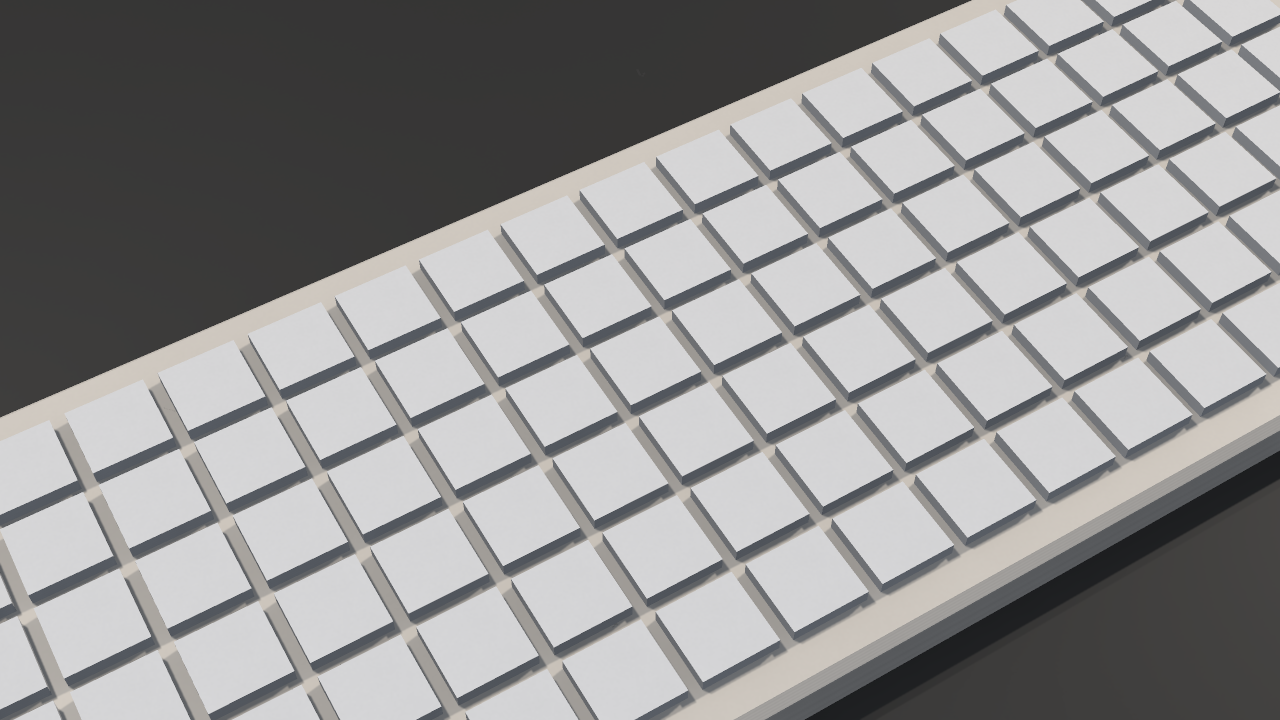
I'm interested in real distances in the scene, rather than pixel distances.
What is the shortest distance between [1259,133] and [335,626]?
0.224 m

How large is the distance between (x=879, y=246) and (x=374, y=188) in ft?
0.379

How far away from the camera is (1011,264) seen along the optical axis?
356 millimetres

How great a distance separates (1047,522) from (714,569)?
0.207ft

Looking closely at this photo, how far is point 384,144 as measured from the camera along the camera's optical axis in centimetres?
40.0

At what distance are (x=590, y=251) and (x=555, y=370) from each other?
0.031 m

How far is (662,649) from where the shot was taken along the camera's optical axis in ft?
1.007

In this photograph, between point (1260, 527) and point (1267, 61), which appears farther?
point (1267, 61)

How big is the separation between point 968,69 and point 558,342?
121mm

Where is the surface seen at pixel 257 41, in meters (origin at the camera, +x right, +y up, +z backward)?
(-0.093, 0.077, -0.421)

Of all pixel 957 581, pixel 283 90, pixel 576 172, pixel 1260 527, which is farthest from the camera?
pixel 283 90

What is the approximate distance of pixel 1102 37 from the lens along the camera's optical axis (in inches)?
15.62

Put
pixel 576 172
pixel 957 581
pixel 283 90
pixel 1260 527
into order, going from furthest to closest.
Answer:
pixel 283 90, pixel 576 172, pixel 1260 527, pixel 957 581

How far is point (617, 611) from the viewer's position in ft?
1.011

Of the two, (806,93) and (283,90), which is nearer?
(806,93)

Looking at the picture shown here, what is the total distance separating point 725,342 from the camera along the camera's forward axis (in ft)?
1.129

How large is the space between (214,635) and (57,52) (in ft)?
0.589

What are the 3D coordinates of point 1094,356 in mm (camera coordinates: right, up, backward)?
(90, 1, -342)

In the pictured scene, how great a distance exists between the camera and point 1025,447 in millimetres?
329

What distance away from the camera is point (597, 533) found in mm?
321

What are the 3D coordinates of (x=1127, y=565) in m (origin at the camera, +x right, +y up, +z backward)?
(0.094, -0.040, -0.333)

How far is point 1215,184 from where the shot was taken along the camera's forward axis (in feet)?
1.213

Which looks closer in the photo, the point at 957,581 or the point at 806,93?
the point at 957,581
